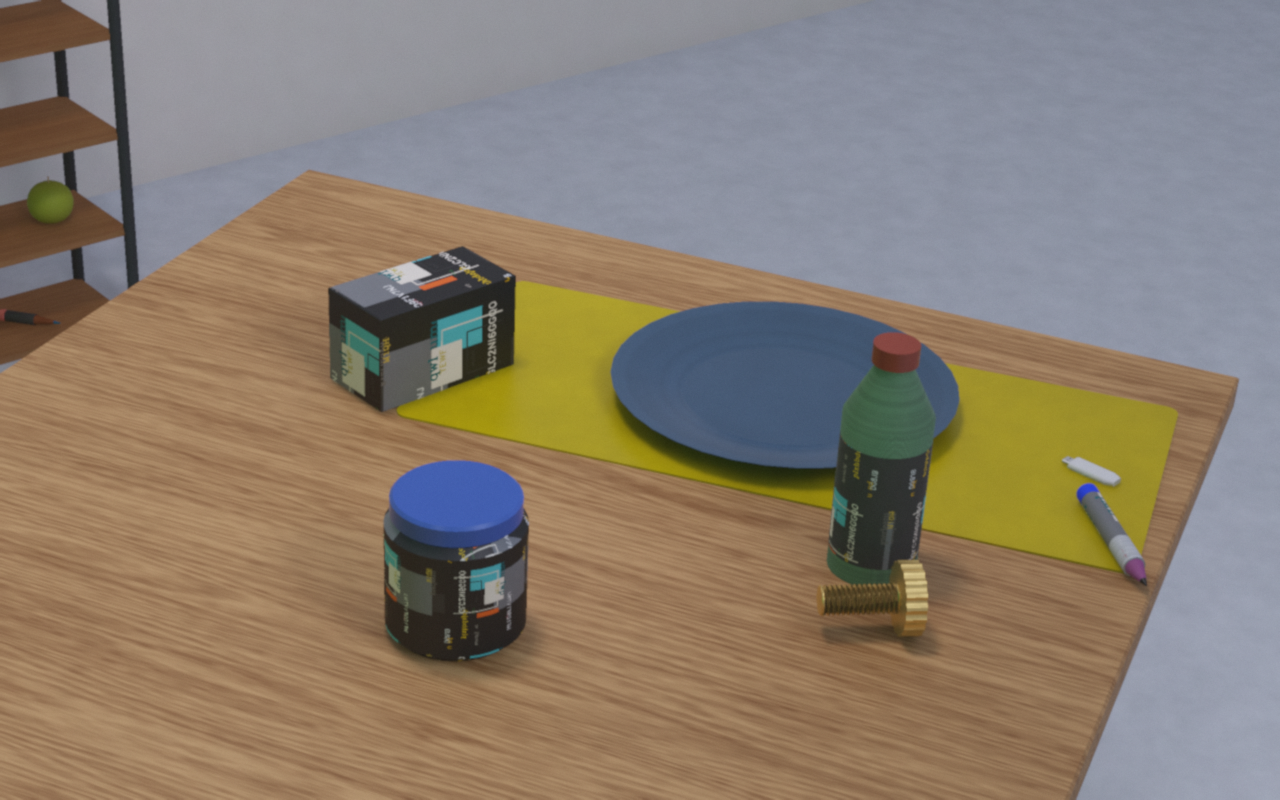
<question>Going by depth from the camera, is the jar @ (455,560) the nearer one relative to the plug @ (1092,471)?</question>
<answer>yes</answer>
<question>So how far away from us is the point at (762,439) in this picture in feet?</question>
<answer>around 5.2 ft</answer>
<question>Tell me how far it is between the marker @ (1112,532) and the jar @ (455,560). In feet, please.</question>
<answer>around 1.5 ft</answer>
<question>farther from camera: the bottle @ (882,466) than the point at (851,277)?</question>
<answer>no</answer>
